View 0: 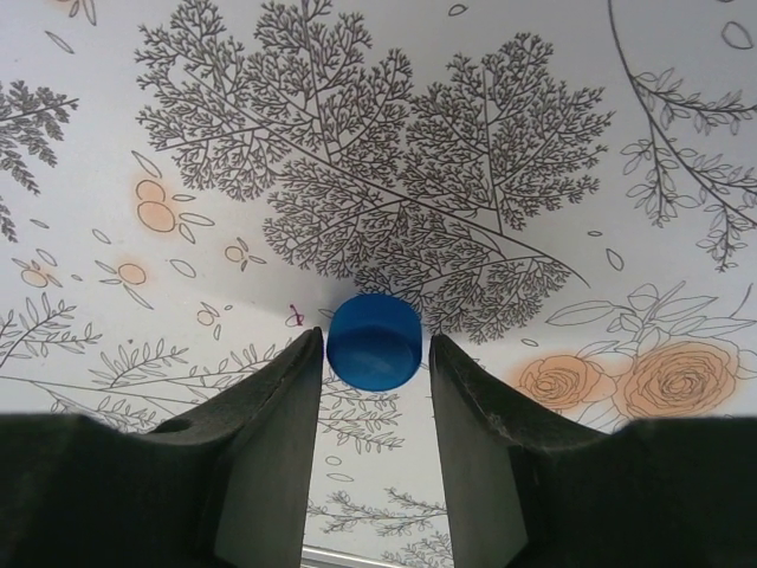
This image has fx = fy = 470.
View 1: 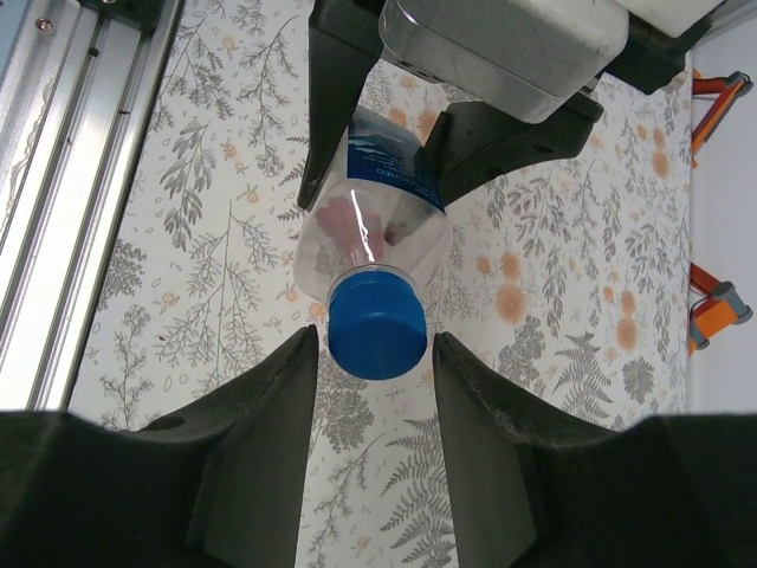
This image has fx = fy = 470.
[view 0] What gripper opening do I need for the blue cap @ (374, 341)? ~0.028 meters
